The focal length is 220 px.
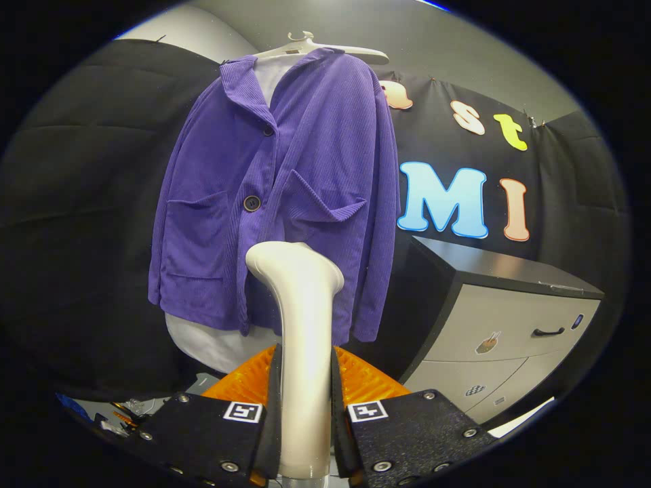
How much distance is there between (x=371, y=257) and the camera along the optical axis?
0.983ft

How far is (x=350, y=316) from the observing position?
0.291 metres

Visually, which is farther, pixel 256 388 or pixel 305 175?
pixel 305 175

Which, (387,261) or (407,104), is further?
(407,104)

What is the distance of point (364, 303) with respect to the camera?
1.006 feet

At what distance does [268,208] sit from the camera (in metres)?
0.262

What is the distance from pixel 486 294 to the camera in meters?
0.237

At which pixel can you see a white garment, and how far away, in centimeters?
(206, 346), 28.5 centimeters

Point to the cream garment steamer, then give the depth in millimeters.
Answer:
(303, 338), 123 millimeters

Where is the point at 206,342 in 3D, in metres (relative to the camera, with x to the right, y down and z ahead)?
(-0.188, 0.182, 0.286)

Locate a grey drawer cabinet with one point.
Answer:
(515, 325)

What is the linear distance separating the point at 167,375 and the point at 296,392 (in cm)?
111.8

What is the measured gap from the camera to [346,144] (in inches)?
10.69

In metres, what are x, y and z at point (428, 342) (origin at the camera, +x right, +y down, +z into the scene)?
(0.153, 0.159, 0.267)

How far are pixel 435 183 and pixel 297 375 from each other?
87.8 centimetres

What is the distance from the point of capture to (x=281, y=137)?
26.9 centimetres

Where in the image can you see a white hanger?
[361, 55]

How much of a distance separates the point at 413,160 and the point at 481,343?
2.564 feet

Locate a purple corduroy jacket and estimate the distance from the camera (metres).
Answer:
(277,196), 0.262 metres

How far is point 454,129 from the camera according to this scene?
73.9 centimetres

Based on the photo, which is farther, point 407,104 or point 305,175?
point 407,104

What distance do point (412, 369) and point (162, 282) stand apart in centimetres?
44.3
